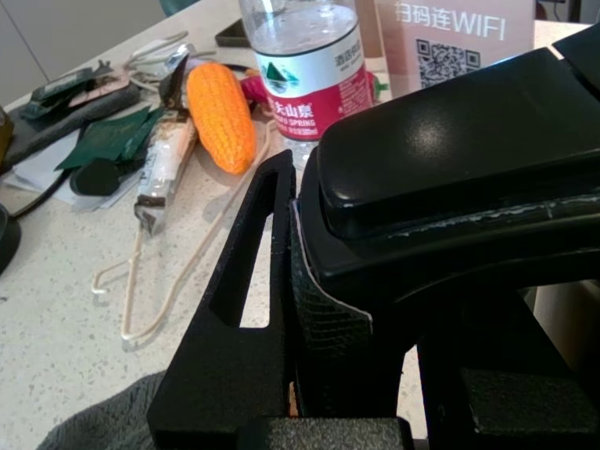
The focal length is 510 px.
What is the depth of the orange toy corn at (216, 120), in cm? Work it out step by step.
Physical size ≈ 4.4 cm
Edge pixels: (197, 128), (248, 109)
Size in pixels = √((248 − 197)² + (128 − 109)²) = 54 px
Distance = focal length × physical size ÷ size in pixels = 510 × 4.4 ÷ 54 = 41.6 cm
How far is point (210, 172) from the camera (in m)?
0.420
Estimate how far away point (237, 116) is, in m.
0.409
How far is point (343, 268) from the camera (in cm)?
7.9
